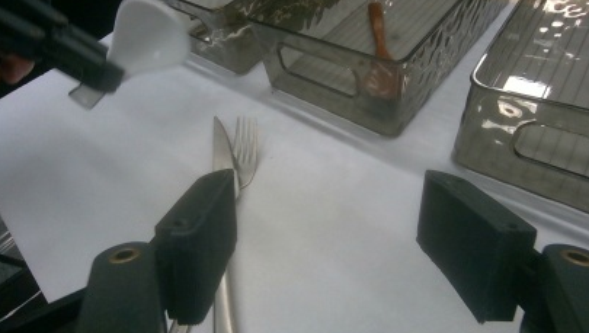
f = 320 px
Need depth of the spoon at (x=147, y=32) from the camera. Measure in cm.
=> 20.1 centimeters
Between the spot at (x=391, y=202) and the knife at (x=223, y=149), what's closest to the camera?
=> the spot at (x=391, y=202)
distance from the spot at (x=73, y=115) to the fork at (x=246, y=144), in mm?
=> 237 millimeters
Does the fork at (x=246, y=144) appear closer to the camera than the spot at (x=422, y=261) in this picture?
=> no
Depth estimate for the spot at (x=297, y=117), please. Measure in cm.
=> 30.2 centimeters
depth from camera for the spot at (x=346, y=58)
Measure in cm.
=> 22.9 centimeters
